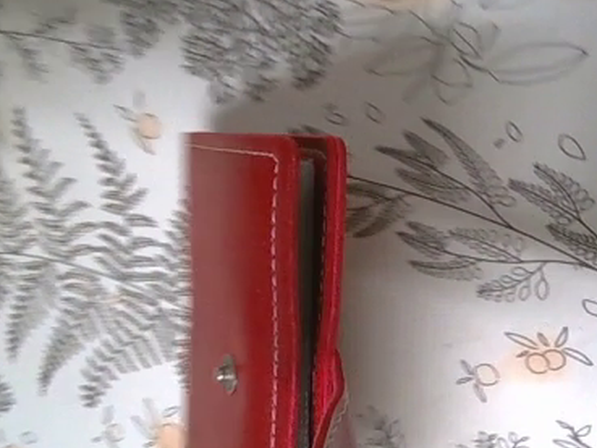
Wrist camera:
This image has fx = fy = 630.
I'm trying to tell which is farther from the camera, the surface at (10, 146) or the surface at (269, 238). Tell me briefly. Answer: That would be the surface at (10, 146).
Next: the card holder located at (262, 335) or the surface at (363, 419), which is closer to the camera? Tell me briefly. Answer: Pretty sure it's the card holder located at (262, 335).
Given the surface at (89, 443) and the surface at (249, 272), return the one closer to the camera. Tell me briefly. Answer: The surface at (249, 272), it seems.
